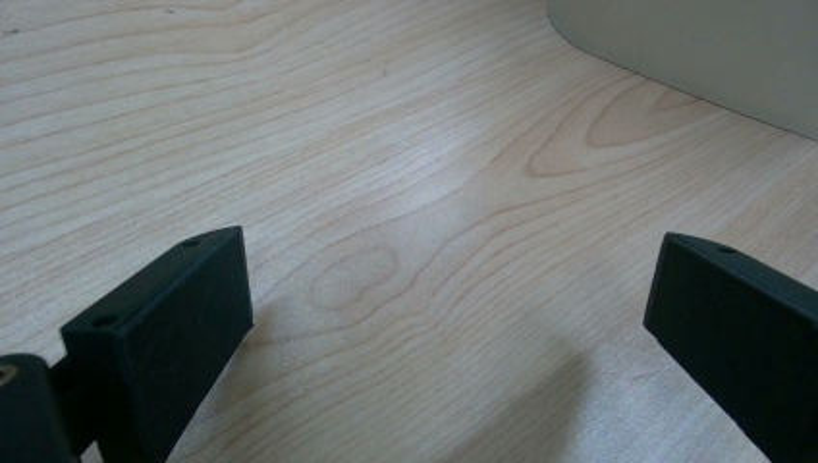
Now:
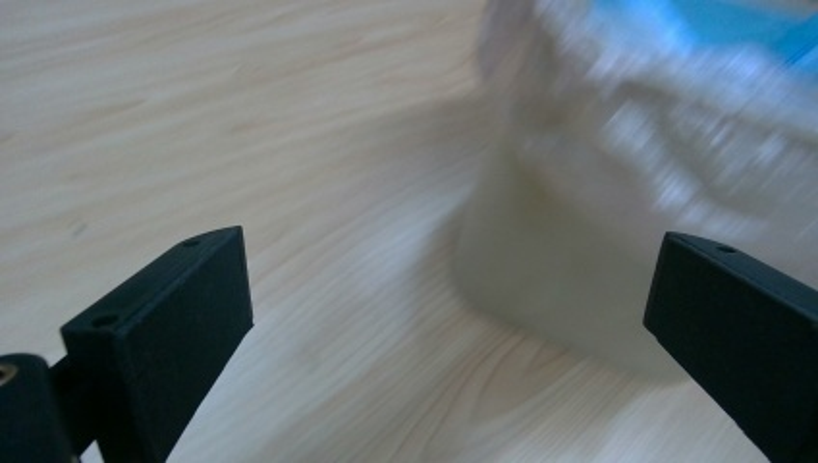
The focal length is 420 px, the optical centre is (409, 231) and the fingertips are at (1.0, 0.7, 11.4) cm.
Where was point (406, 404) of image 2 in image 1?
[500, 120]
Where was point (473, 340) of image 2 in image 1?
[582, 74]
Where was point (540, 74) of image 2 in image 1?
out of view
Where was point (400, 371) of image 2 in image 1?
[491, 89]
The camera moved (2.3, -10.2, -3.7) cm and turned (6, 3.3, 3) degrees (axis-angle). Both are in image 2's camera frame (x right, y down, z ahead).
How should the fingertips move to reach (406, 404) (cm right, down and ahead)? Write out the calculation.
Match in image 1: (500, 120)
Lens distortion: small
With the camera's turn undone = (500, 120) rotated by (-6, -3.3, -3) degrees = (469, 163)
Disparity in y = 163 - 404 = -241 px
Pixels from centre = 163 - 231 = -68 px
Depth = (focal length · move down - pixels from centre · move ahead) / disparity = (420 · (-10.2) - (-68) · (-3.7)) / (-241) = (-4284 - 251.6) / (-241) = -4535.6 / (-241) = 18.8 cm
Right of the camera = (x - centre x) · depth / focal length = (406 - 409) · 18.8 / 420 = -0.1 cm
Down from the camera = (y - centre y) · depth / focal length = (404 - 231) · 18.8 / 420 = 7.7 cm
Offset = (right, down, depth) - fingertips = (-0.1, 7.7, 18.8) - (1.0, 0.7, 11.4) = (-1.1, 7.0, 7.4) cm
Between the fingers? no
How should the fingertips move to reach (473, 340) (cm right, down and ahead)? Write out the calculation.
Match in image 1: (582, 74)
Lens distortion: small
With the camera's turn undone = (582, 74) rotated by (-6, -3.3, -3) degrees = (542, 117)
Disparity in y = 117 - 340 = -223 px
Pixels from centre = 117 - 231 = -114 px
Depth = (focal length · move down - pixels from centre · move ahead) / disparity = (420 · (-10.2) - (-114) · (-3.7)) / (-223) = (-4284 - 421.8) / (-223) = -4705.8 / (-223) = 21.1 cm
Right of the camera = (x - centre x) · depth / focal length = (473 - 409) · 21.1 / 420 = 3.2 cm
Down from the camera = (y - centre y) · depth / focal length = (340 - 231) · 21.1 / 420 = 5.5 cm
Offset = (right, down, depth) - fingertips = (3.2, 5.5, 21.1) - (1.0, 0.7, 11.4) = (2.2, 4.8, 9.7) cm
Between the fingers? no
